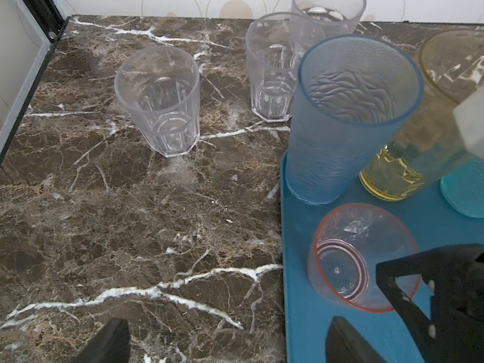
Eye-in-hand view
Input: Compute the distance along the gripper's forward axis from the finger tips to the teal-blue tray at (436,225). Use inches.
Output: approximately 6.7 in
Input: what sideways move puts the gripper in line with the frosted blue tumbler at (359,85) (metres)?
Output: 0.110 m right
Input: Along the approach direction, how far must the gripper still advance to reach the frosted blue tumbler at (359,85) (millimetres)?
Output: approximately 166 mm
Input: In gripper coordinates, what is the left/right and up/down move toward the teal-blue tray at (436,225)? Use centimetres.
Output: 22.3 cm right and 7.7 cm down
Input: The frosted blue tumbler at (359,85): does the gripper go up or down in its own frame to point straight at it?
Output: up
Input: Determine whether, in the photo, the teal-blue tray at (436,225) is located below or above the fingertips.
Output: above
